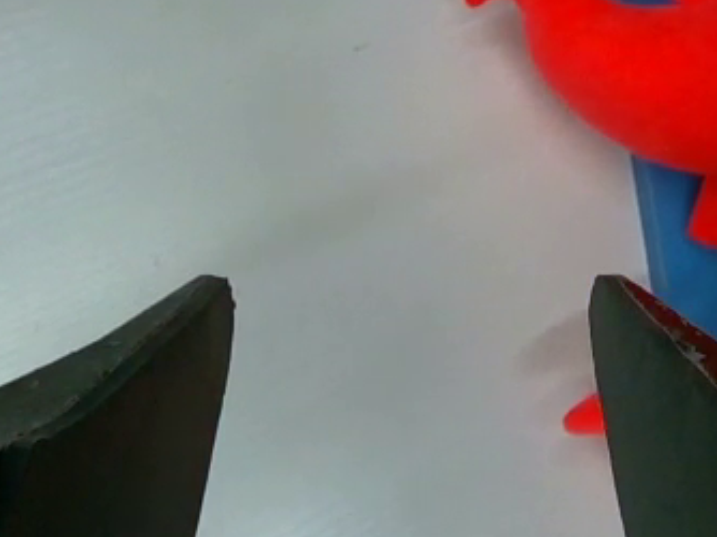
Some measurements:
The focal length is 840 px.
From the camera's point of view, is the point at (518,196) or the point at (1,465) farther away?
the point at (518,196)

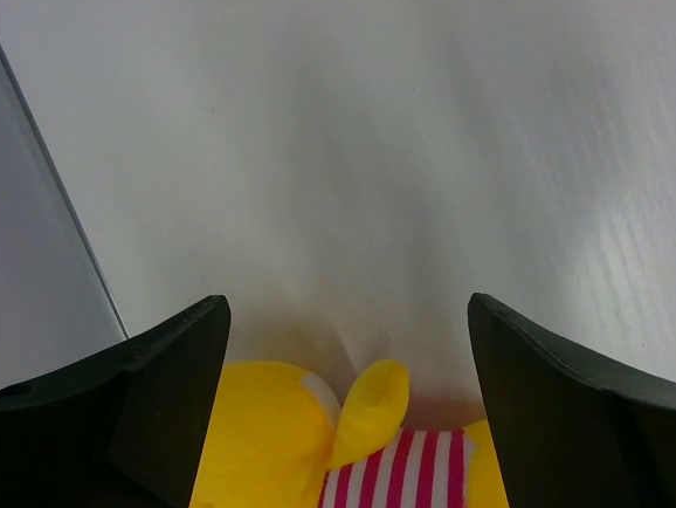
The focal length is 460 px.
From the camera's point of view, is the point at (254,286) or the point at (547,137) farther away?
the point at (254,286)

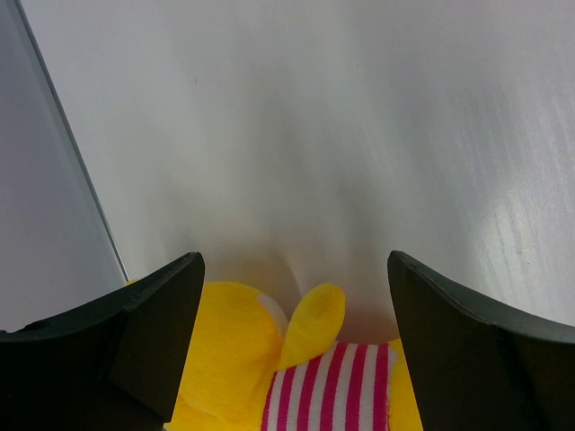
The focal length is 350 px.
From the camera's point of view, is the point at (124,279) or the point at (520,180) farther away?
the point at (124,279)

